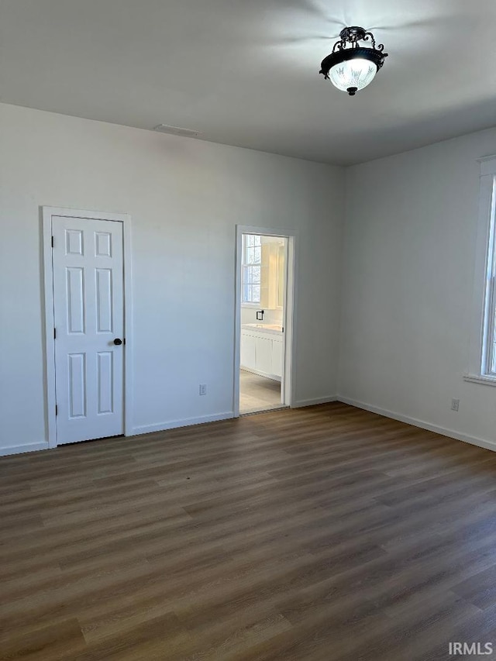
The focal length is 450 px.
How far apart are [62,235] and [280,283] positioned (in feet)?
13.0

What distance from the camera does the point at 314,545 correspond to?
272 cm

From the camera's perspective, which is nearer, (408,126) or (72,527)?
(72,527)

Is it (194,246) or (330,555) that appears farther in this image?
(194,246)

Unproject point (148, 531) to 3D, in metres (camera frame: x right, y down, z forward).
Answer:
(-0.63, 1.26, 2.85)

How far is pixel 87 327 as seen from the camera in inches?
168

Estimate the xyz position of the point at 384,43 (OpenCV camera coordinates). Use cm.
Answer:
(80, -170, 268)

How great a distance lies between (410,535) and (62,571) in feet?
6.76

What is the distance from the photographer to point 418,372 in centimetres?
502

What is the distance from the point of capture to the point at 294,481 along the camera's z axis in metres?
3.60

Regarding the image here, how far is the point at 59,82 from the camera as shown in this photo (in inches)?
130

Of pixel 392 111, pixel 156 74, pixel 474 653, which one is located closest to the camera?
pixel 474 653

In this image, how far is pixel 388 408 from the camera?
17.7 feet

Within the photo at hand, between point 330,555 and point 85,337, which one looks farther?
point 85,337

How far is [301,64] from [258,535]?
303 centimetres

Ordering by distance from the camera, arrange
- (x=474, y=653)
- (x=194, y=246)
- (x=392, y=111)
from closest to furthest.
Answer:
(x=474, y=653)
(x=392, y=111)
(x=194, y=246)

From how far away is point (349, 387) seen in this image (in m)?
5.96

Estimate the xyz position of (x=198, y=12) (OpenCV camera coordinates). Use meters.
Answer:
(-0.26, -1.68, 2.39)

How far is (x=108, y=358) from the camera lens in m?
4.40

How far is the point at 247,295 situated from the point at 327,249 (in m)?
2.79

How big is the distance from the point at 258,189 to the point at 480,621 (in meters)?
4.33

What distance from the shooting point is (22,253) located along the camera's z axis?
3916mm

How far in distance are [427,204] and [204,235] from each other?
2.41 metres
